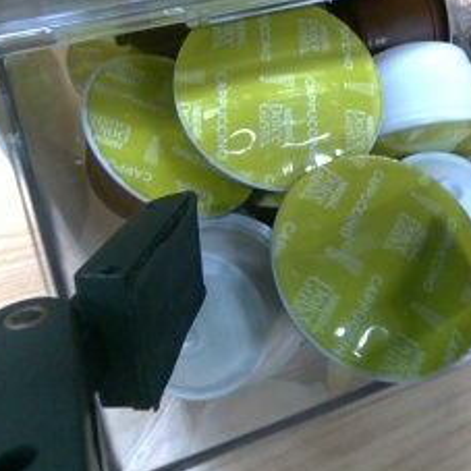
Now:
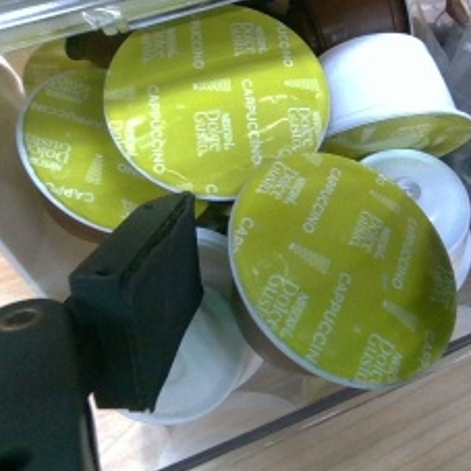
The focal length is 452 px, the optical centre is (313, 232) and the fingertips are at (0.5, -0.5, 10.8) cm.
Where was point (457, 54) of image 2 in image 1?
out of view
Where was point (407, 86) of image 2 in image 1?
[451, 91]
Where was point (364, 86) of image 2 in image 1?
[412, 90]
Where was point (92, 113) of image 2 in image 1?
[149, 96]
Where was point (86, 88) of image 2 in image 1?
[140, 72]
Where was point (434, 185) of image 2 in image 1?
out of view
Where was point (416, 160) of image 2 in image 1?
[453, 163]
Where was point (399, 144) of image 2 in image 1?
[439, 146]
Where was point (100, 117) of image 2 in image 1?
[163, 99]
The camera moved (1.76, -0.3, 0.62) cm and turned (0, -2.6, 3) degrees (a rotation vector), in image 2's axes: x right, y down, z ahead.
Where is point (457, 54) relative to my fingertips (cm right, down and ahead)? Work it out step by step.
Match in image 1: out of view, so can't triangulate
Estimated depth: about 14.3 cm
Right of the camera = (x - centre x) * depth / focal length = (457 - 313) * 14.3 / 452 = 4.6 cm
Down from the camera = (y - centre y) * depth / focal length = (54 - 232) * 14.3 / 452 = -5.6 cm
Offset = (right, down, depth) - fingertips = (4.6, -5.6, 14.3) - (0.5, -0.5, 10.8) = (4.1, -5.1, 3.5) cm
Would closing now pinch that exact spot? no
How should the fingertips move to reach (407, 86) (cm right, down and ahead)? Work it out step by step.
Match in image 1: (451, 91)
Lens distortion: small
Corrected for the turn = (451, 91) rotated by (0, 2.6, -3) degrees = (466, 81)
Disparity in x = 466 - 407 = 59 px
Pixels from centre = 466 - 313 = 153 px
Depth = (focal length * move right - pixels from centre * move ahead) / disparity = (452 * 1.76 - 153 * 0.62) / 59 = (795.52 - 94.86) / 59 = 700.66 / 59 = 11.9 cm
Right of the camera = (x - centre x) * depth / focal length = (407 - 313) * 11.9 / 452 = 2.5 cm
Down from the camera = (y - centre y) * depth / focal length = (86 - 232) * 11.9 / 452 = -3.8 cm
Offset = (right, down, depth) - fingertips = (2.5, -3.8, 11.9) - (0.5, -0.5, 10.8) = (2.0, -3.3, 1.1) cm
Would closing now pinch that exact spot? no
